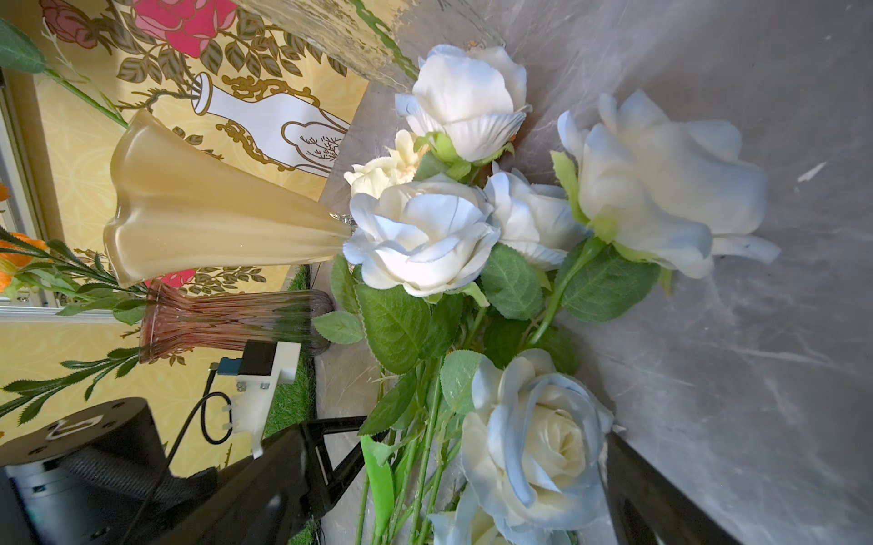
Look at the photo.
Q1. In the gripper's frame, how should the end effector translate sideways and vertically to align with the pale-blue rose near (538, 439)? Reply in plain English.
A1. It's 4.3 centimeters right and 4.3 centimeters down in the gripper's frame.

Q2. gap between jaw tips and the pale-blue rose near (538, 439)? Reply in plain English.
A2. About 7.0 centimeters from the pale-blue rose near (538, 439).

